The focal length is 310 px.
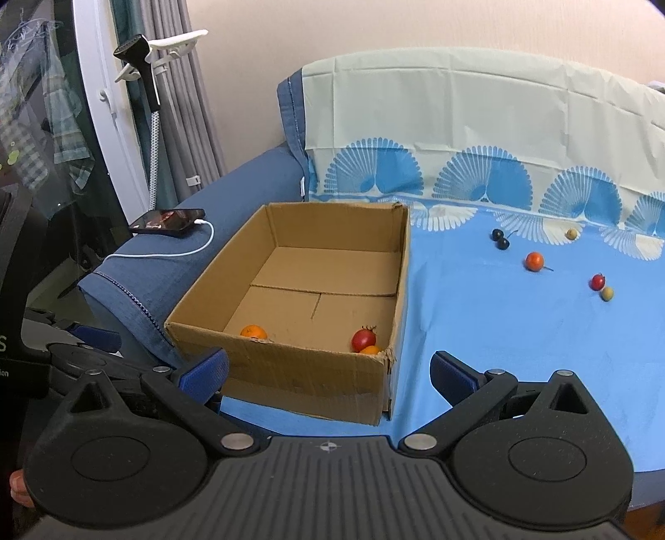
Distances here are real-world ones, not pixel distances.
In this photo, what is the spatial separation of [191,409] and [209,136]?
1.257 metres

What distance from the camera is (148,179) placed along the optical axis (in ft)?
3.154

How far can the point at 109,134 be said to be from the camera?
35.14 inches

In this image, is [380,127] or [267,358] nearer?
[267,358]

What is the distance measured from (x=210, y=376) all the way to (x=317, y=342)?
1.107ft

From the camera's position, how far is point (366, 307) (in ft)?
1.611

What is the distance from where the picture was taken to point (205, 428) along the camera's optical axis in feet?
0.200

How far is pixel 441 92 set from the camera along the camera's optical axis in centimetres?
64.0

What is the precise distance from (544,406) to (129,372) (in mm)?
156

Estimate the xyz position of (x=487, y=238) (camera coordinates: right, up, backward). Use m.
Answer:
(0.354, 0.089, -0.631)

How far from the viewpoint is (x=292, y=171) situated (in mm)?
797

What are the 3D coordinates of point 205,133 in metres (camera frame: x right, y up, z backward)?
(-0.486, 0.567, -1.058)

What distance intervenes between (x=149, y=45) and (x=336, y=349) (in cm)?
92.9

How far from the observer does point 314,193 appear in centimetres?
87.1

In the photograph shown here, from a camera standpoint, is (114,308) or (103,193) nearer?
(114,308)

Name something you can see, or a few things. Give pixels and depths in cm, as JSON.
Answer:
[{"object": "small red fruit", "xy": [597, 283], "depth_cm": 44.4}, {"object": "stand", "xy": [150, 83], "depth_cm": 67.2}, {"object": "backrest", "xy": [477, 137], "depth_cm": 66.0}, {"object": "phone", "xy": [168, 218], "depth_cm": 52.0}, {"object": "orange-red fruit", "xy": [534, 261], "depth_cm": 51.4}, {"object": "red tomato", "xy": [363, 338], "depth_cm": 40.5}]

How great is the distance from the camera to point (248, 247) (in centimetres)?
55.5

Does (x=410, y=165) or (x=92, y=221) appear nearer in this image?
(x=410, y=165)
